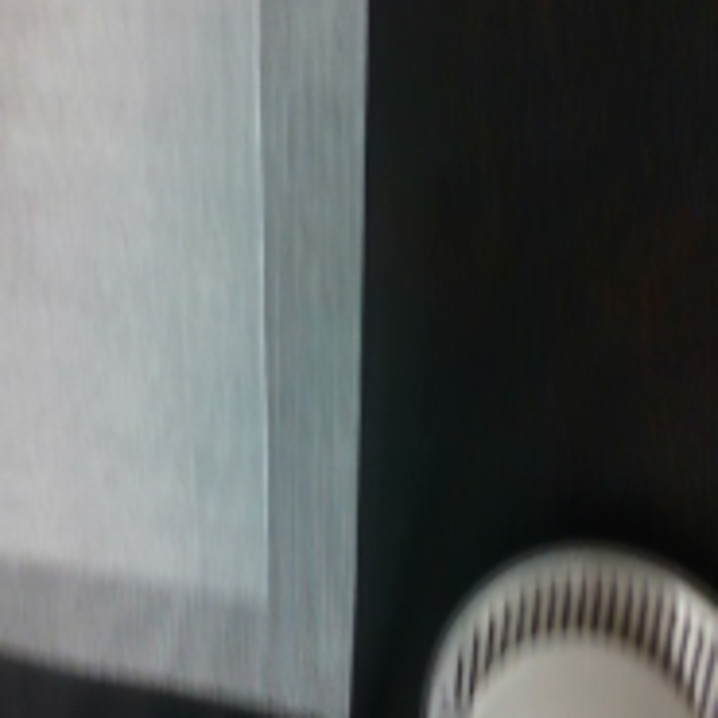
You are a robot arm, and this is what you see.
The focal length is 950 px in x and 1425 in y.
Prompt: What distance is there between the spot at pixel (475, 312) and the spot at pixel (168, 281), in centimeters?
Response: 13.1 cm

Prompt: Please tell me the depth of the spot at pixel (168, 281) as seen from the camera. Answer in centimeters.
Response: 40.6 cm

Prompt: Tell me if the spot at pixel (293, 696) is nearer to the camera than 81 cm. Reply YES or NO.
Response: YES

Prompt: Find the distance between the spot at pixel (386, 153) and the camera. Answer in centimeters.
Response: 36.8 cm

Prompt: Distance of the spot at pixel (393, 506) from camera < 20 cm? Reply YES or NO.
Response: NO

